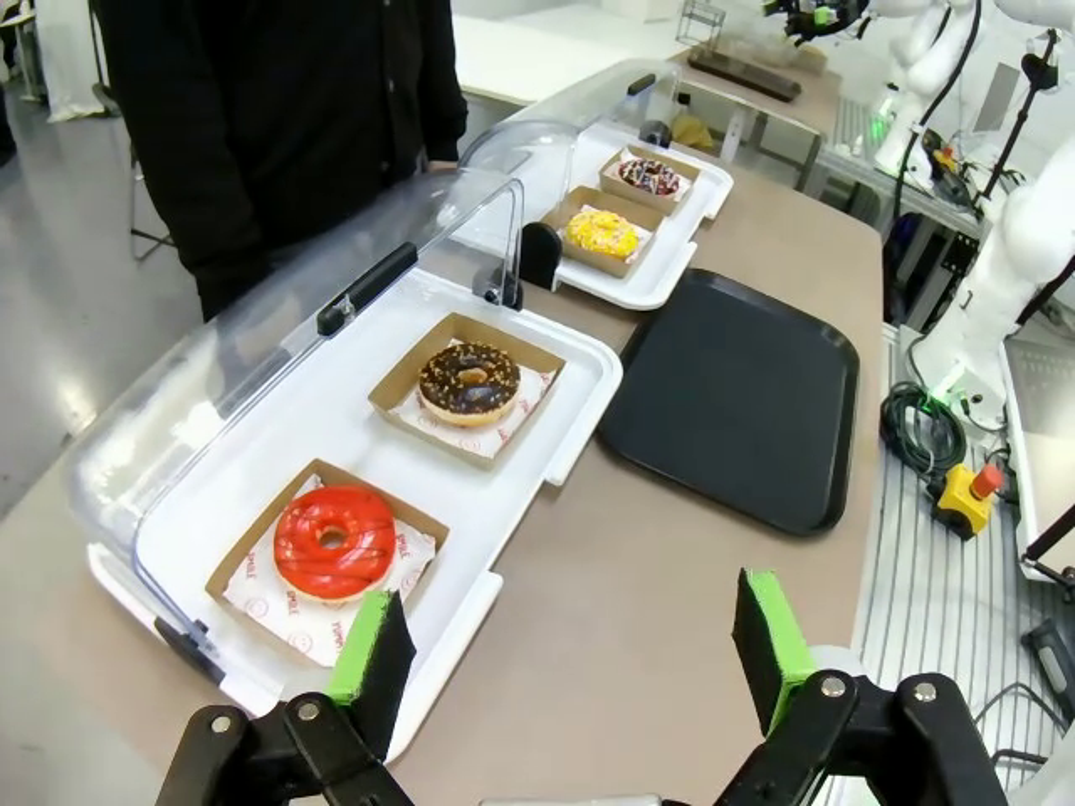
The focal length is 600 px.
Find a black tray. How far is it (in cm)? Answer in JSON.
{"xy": [734, 398], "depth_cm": 61.2}
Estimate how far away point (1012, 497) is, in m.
0.678
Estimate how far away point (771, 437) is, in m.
0.584
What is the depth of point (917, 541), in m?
0.621
